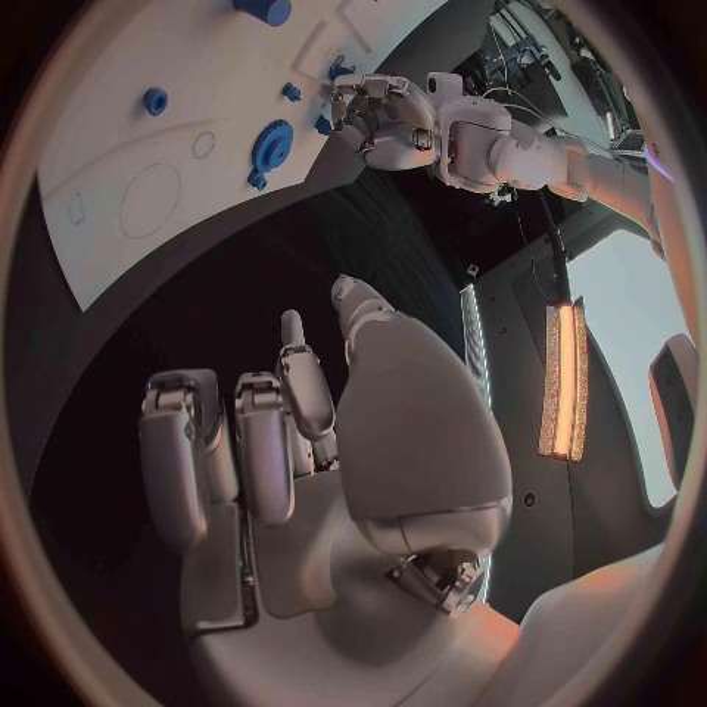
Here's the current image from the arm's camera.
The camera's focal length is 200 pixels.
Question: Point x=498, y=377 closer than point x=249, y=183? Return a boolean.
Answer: False

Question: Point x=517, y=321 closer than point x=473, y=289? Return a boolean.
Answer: True

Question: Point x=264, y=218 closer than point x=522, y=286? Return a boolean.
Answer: True

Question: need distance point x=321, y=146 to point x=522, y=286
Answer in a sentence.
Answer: The distance is about 2.43 meters.

